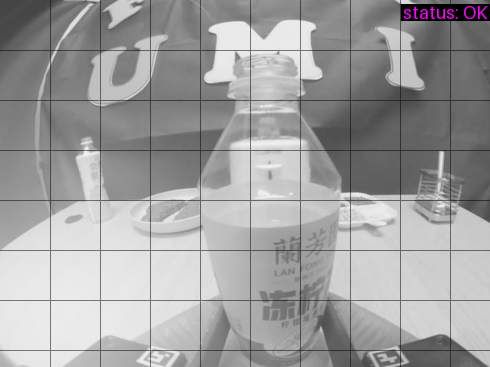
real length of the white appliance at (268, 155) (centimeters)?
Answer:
2.9
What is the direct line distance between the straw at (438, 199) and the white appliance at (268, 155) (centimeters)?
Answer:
43.0
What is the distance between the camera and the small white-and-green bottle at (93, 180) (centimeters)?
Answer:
34.9
